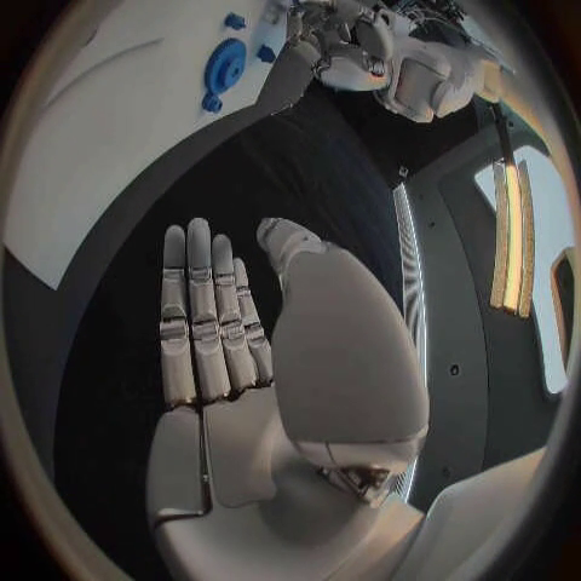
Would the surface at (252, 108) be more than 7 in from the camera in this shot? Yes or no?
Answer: Yes.
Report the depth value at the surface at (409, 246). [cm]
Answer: Around 162.9 cm.
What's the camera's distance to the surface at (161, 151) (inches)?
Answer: Around 5.2 in.
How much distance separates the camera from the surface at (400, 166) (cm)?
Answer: Around 204.4 cm.
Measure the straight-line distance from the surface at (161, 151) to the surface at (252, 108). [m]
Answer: Around 0.243 m.
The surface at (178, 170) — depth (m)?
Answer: Around 0.202 m.
